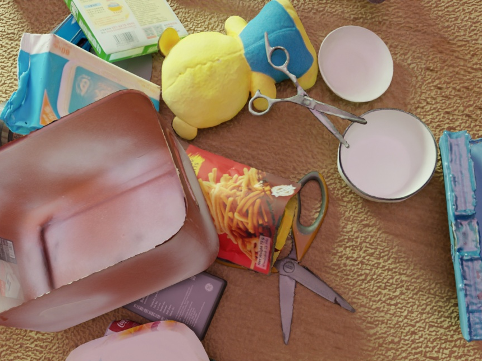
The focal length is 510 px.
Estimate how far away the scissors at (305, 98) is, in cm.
61.8
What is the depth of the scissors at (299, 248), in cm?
65.8
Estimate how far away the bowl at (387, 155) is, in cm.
63.8
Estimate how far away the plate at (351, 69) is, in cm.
67.6
